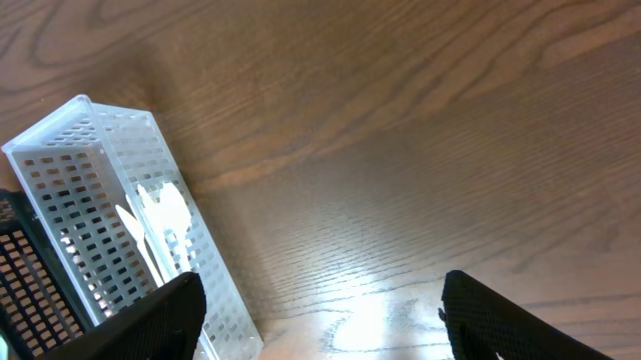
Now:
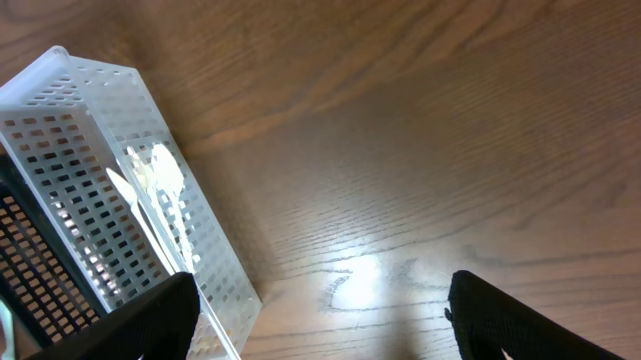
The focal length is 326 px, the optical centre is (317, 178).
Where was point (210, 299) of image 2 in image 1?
[212, 339]
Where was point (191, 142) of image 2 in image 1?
[199, 181]
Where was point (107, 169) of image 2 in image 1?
[116, 206]
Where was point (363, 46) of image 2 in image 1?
[364, 96]
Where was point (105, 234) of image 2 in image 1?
[111, 270]
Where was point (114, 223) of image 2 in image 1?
[120, 259]
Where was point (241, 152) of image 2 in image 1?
[247, 192]
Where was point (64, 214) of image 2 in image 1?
[72, 250]
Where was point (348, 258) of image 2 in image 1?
[349, 298]
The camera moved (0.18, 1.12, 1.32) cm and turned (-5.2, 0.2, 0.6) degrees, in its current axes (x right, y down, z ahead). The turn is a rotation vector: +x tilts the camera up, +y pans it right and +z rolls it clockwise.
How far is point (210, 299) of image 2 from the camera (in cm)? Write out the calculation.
Same point in image 1: (212, 339)
Lens distortion: small
With the camera's turn undone = (212, 339) rotated by (5.2, -0.2, -0.6) degrees = (216, 305)
Shift in x = 216 - 210 = 6 px, too small to triangulate
Depth by eye ≈ 32.1 cm
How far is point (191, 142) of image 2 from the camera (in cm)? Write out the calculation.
Same point in image 1: (199, 181)
Lens distortion: small
With the camera's turn undone = (199, 181) rotated by (5.2, -0.2, -0.6) degrees = (197, 153)
Shift in y = 153 - 142 = 11 px
Pixels from centre = 153 - 178 = -25 px
Depth = (focal length * move down - pixels from centre * move ahead) / shift = (326 * 1.12 - (-25) * 1.32) / 11 = (365.12 - (-33)) / 11 = 398.12 / 11 = 36.2 cm
